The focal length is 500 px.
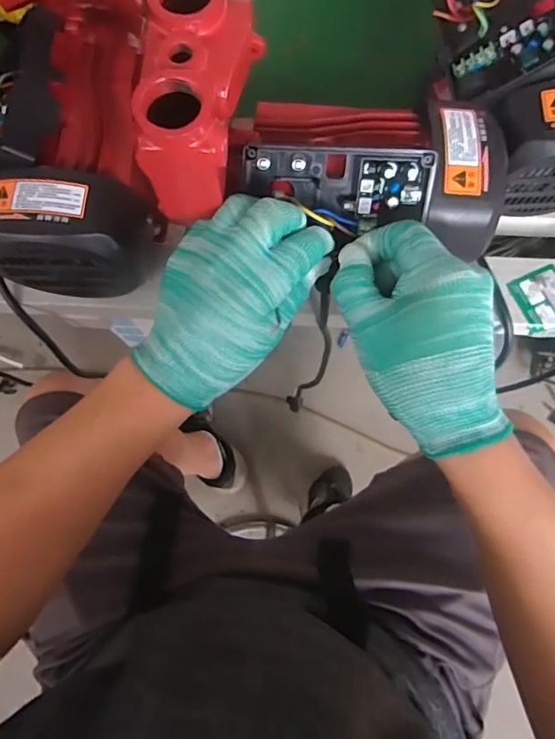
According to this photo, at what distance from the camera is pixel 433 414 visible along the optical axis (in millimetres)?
281

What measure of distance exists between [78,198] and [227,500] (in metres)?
0.93

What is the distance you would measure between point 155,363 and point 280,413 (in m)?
0.84

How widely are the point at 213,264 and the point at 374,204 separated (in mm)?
118

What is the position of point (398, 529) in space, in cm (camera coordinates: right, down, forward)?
(12.6, 16.2, 54.5)

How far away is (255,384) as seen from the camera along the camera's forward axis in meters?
1.20

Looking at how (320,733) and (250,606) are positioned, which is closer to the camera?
(320,733)

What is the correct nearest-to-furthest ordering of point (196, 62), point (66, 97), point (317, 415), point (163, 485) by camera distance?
point (196, 62)
point (66, 97)
point (163, 485)
point (317, 415)

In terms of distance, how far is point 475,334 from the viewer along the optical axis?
276 mm

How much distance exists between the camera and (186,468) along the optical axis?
100.3 centimetres

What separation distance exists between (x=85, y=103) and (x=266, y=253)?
7.31 inches

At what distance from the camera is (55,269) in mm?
377

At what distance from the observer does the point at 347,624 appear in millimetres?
448

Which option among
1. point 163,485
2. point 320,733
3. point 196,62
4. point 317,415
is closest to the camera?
point 196,62

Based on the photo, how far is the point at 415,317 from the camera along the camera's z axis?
0.899ft

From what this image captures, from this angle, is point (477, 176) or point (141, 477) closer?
point (477, 176)

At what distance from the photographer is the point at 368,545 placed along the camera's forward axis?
555 millimetres

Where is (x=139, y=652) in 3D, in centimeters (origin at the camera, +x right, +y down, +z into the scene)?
(-8.5, 16.9, 32.5)

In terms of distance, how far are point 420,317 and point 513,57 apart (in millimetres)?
236

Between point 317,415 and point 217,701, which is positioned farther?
point 317,415

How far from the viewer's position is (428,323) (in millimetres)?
272

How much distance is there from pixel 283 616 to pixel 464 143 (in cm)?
37.4

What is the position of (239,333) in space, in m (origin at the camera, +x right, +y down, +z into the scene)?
(-0.023, -0.024, 0.302)
